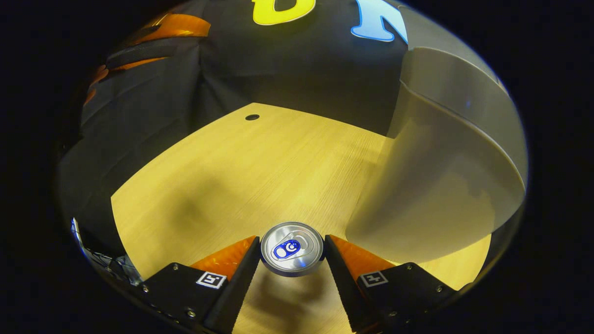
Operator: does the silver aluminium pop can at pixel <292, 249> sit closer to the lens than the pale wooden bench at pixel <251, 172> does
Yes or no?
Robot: Yes
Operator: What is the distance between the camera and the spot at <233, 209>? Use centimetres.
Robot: 30.4 centimetres
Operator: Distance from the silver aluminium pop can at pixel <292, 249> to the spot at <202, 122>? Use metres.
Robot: 0.954 metres
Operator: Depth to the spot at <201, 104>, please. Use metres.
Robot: 0.759 metres
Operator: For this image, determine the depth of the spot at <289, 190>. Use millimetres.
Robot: 344 millimetres
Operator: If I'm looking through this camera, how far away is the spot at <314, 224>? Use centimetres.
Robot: 27.6 centimetres
